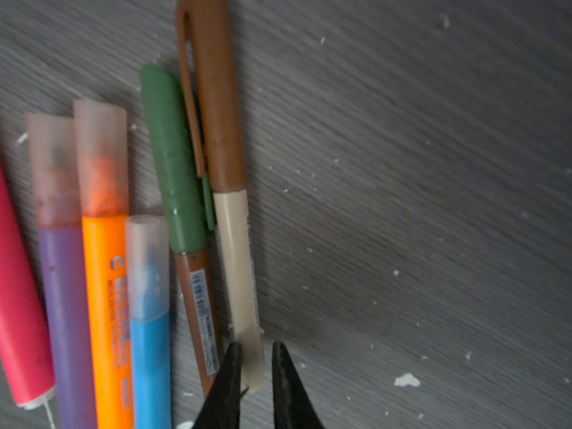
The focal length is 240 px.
In this picture, how far from the camera is the surface at (359, 127)?
1) 19.6 centimetres 2) 9.0 centimetres
Answer: 2)
Estimate how far from the lens the surface at (435, 271) is.
1) 10.4 centimetres 2) 6.2 centimetres
Answer: 1)
Give me the depth of the surface at (82, 20).
1) 7.6 centimetres 2) 3.5 centimetres
Answer: 1)
